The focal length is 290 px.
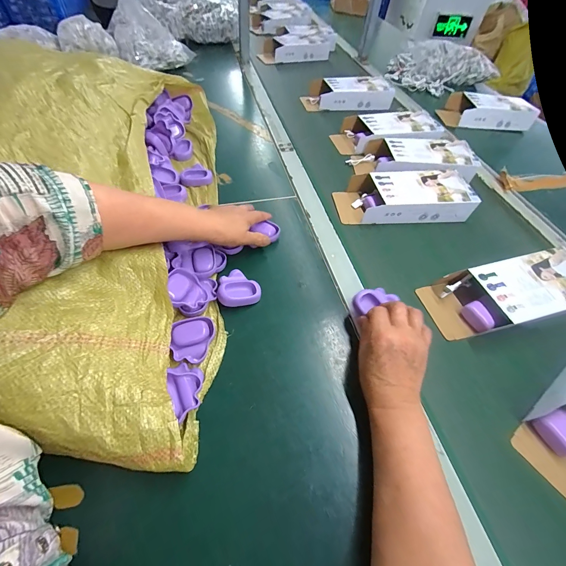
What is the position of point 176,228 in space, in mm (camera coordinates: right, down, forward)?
(-136, -70, 375)

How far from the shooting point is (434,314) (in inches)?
17.40

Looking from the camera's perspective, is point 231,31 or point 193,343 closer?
point 193,343

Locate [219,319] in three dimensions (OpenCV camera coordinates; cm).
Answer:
(-9.1, 5.2, 41.6)

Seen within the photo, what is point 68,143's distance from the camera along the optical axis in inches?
16.34

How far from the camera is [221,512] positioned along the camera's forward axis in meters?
0.29

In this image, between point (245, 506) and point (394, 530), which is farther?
point (245, 506)

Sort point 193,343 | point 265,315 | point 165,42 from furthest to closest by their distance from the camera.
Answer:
point 165,42, point 265,315, point 193,343

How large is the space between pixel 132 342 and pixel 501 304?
47.1 centimetres

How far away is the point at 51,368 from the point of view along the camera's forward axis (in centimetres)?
27.3

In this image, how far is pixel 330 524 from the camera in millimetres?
288

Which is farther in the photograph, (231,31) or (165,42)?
(231,31)

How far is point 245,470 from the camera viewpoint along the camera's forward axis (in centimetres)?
32.0

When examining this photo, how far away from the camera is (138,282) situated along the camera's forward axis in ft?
1.24

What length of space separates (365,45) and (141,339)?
3.976ft

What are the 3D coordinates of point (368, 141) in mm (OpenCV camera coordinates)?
(192, -317, 660)

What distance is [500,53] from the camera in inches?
76.20

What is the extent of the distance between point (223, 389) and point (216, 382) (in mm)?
13

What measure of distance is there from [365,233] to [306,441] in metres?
0.36

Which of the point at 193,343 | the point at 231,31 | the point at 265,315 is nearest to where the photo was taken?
the point at 193,343

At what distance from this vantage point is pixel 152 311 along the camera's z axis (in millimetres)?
368

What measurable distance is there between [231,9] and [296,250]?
1012 millimetres

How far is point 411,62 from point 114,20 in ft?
3.06
